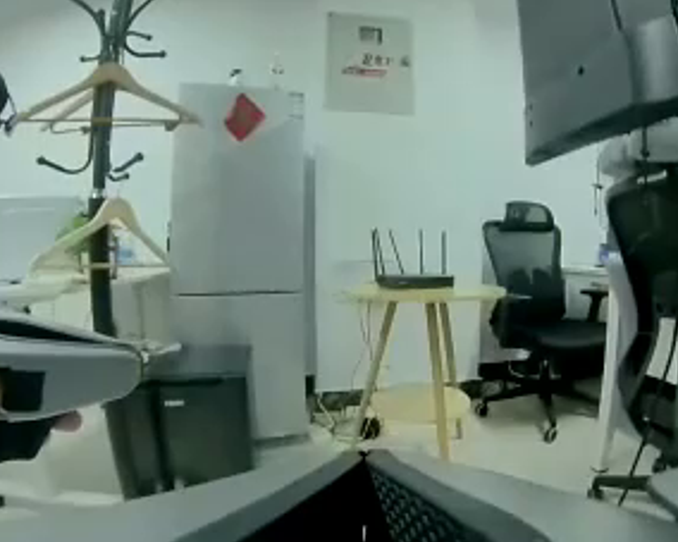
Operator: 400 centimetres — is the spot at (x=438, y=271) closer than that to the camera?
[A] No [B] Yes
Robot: [B]
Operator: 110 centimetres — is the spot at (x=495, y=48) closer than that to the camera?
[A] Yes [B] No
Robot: [B]
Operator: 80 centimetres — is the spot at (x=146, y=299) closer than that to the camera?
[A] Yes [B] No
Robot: [B]
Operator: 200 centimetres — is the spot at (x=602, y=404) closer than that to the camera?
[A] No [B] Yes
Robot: [B]
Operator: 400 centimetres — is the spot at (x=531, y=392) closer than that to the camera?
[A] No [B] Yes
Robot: [B]
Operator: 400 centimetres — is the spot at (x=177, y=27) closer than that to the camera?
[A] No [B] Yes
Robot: [B]
